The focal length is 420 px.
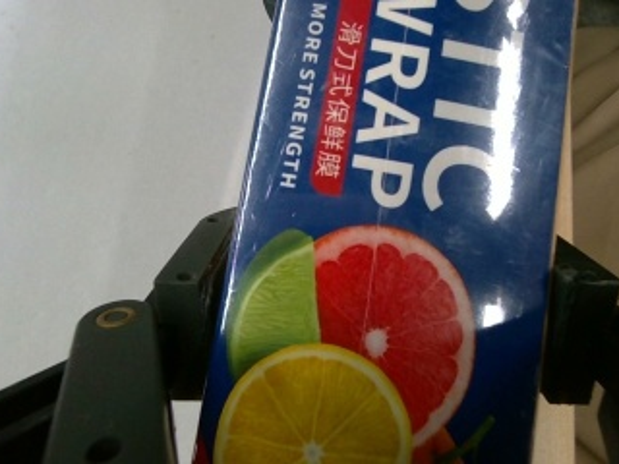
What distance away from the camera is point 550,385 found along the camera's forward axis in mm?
75

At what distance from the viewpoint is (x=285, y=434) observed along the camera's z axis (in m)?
0.07

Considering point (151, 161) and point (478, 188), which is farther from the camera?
point (151, 161)

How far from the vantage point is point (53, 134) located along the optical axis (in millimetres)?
172

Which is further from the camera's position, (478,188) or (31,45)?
(31,45)

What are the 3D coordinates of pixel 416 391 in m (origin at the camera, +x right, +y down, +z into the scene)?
(0.018, 0.027, 0.070)

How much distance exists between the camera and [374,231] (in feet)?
0.24

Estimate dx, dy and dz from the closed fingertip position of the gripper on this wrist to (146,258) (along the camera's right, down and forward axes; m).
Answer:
(-0.077, 0.008, 0.054)

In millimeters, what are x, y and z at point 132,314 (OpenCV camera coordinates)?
(-30, 14, 72)

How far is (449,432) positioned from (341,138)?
2.11 inches

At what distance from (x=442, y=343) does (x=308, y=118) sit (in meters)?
0.05

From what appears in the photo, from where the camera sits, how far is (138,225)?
0.548 feet

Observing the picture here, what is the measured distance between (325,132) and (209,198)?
0.341ft

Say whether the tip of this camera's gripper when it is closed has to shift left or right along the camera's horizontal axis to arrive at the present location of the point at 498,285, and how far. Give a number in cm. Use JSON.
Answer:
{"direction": "right", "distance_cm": 2.0}

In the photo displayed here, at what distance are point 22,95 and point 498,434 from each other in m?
0.20

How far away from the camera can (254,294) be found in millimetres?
73

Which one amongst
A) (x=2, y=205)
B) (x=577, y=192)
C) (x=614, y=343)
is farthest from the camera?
(x=577, y=192)

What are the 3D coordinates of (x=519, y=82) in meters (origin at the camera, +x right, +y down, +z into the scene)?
(0.039, -0.028, 0.076)

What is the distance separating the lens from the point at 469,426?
0.228 feet

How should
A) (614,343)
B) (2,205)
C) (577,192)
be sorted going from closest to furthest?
(614,343) < (2,205) < (577,192)

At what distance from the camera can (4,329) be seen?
0.523ft

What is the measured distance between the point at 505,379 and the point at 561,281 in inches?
0.78

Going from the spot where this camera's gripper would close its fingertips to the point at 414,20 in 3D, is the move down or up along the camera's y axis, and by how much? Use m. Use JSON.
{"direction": "up", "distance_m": 0.041}

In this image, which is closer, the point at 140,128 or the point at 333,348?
the point at 333,348

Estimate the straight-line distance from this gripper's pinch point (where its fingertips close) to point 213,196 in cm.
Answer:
8.0

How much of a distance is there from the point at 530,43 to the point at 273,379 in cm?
7.7

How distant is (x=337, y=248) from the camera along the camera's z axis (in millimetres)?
73
